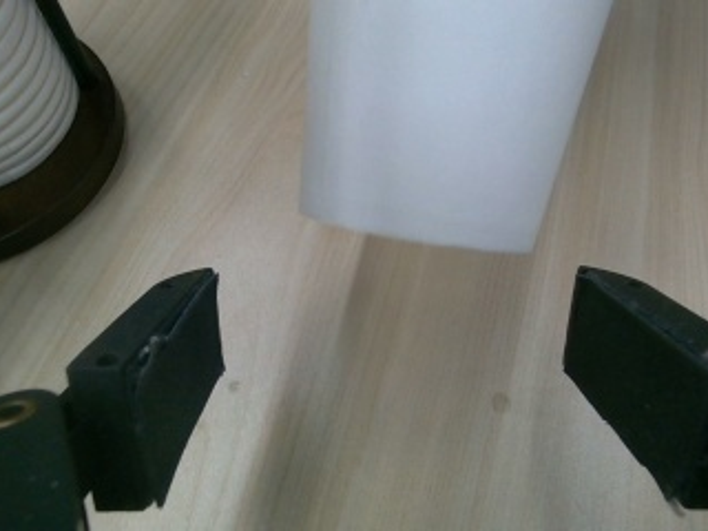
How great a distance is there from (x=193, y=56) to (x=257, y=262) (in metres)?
0.10

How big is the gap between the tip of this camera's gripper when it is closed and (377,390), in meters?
0.05

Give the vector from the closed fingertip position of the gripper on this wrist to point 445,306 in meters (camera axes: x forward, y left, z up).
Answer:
(0.053, -0.024, -0.007)

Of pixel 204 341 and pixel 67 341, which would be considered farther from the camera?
pixel 67 341

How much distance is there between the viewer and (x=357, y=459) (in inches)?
5.68

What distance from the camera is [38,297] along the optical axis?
156mm

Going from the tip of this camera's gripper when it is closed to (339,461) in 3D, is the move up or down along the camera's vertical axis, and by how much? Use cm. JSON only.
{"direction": "down", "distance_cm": 5.1}

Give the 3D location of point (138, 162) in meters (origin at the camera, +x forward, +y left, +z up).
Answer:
(0.180, 0.081, 0.039)

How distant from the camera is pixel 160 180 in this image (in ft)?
0.58

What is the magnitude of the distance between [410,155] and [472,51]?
20 mm

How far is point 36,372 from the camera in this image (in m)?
0.15

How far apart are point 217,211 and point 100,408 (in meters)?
0.12

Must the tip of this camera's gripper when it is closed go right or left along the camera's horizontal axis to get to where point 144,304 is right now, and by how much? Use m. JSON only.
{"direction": "left", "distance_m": 0.043}

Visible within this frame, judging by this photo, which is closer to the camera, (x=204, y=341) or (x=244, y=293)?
(x=204, y=341)

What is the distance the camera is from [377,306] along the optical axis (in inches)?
6.47

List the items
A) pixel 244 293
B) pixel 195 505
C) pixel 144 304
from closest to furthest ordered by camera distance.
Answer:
pixel 144 304 < pixel 195 505 < pixel 244 293

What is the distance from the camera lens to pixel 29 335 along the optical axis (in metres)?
0.15

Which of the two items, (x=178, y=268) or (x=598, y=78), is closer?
(x=178, y=268)

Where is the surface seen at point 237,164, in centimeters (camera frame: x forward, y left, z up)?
(18.3, 4.4, 3.8)

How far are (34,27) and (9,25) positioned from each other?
1.2cm

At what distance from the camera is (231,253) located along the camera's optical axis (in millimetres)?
168

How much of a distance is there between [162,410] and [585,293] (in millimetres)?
76

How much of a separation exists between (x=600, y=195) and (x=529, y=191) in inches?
4.67

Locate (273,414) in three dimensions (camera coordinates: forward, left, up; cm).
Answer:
(14.7, 2.5, -4.6)

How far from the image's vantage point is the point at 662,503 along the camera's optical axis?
14.6 cm

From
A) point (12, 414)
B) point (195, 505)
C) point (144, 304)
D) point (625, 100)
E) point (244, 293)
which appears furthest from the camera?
point (625, 100)

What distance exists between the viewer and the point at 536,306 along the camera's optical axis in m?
0.17
